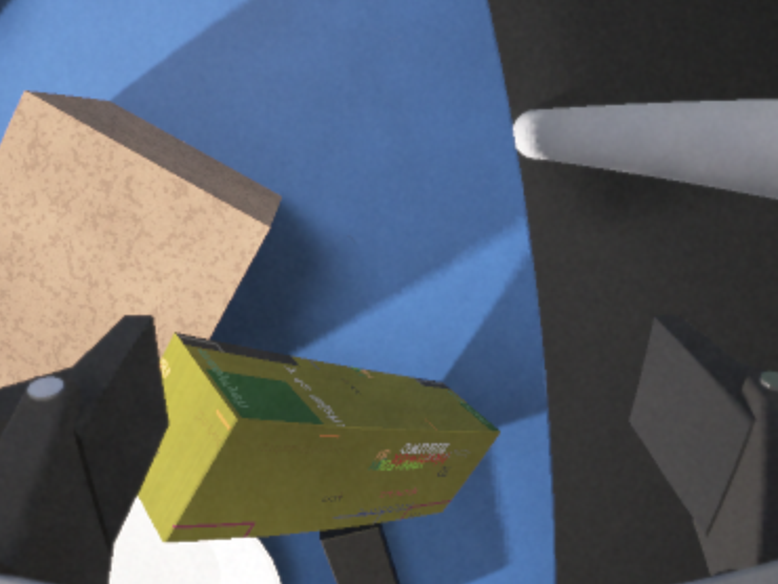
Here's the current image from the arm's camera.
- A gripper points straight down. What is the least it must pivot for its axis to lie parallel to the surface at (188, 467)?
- 38°.
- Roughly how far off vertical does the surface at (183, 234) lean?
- 90°.
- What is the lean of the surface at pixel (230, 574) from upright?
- 64°.
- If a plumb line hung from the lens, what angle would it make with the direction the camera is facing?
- 17°.
